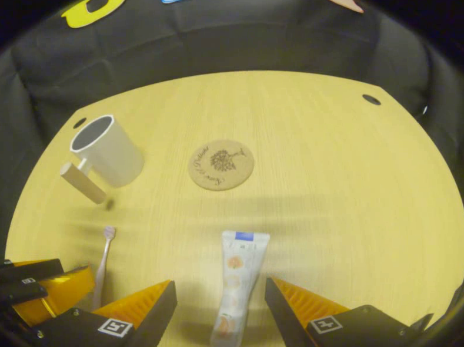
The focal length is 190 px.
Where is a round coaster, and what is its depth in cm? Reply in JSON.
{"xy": [221, 162], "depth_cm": 24.5}
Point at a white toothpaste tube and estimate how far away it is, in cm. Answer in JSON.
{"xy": [236, 256], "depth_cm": 16.5}
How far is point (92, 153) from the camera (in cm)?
17.9
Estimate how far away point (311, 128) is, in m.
0.262
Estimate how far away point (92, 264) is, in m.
0.199
